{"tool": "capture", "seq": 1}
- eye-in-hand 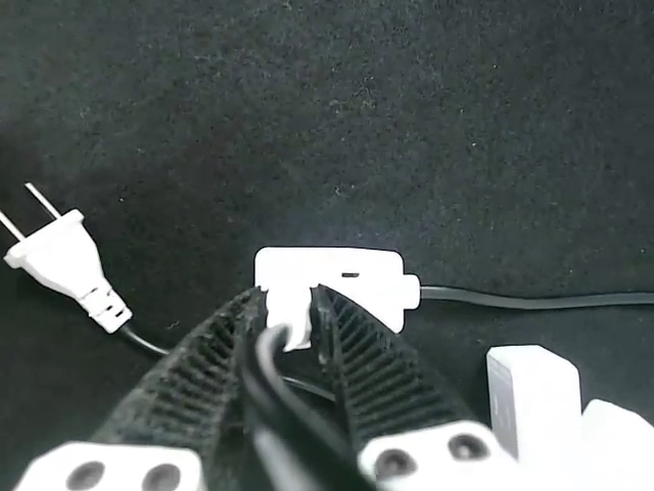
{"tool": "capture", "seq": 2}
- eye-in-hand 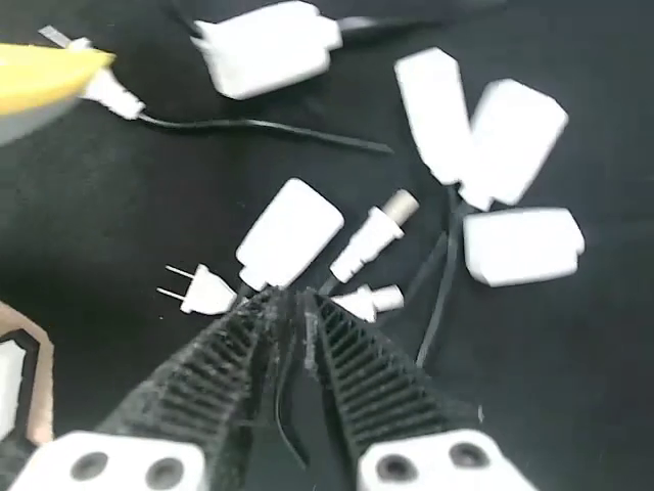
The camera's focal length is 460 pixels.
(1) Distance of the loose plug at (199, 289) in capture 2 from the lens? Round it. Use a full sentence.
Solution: The distance from the camera to the loose plug at (199, 289) in capture 2 comes out to 0.23m.
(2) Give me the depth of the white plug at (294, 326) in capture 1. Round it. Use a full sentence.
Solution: Looking through the camera, the white plug at (294, 326) in capture 1 is about 0.13m away.
